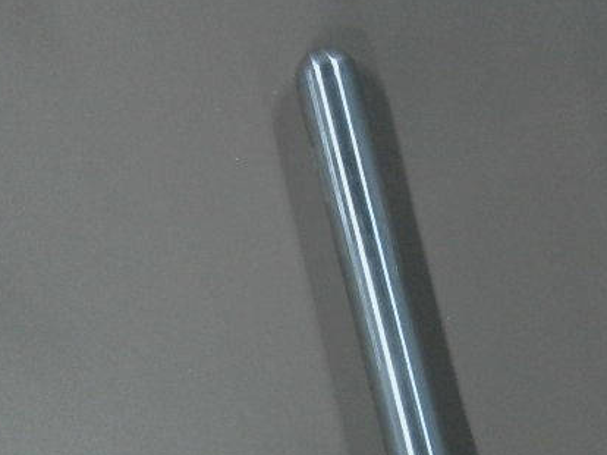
From the camera, how far is point (x=81, y=25)?
1) 46.3 centimeters 2) 26.8 centimeters 3) 15.5 centimeters
Answer: 2) 26.8 centimeters
What is the distance between the camera and point (x=597, y=354)?
1) 28.9 centimeters 2) 10.0 centimeters 3) 20.3 centimeters 4) 14.3 centimeters
Answer: 1) 28.9 centimeters
In this picture, how far from the camera is point (x=434, y=370)?
1) 14.9 centimeters 2) 28.4 centimeters 3) 54.1 centimeters
Answer: 2) 28.4 centimeters
how far away is point (x=597, y=354) from point (x=81, y=25)
1) 15.3 centimeters 2) 25.0 centimeters
Answer: 2) 25.0 centimeters
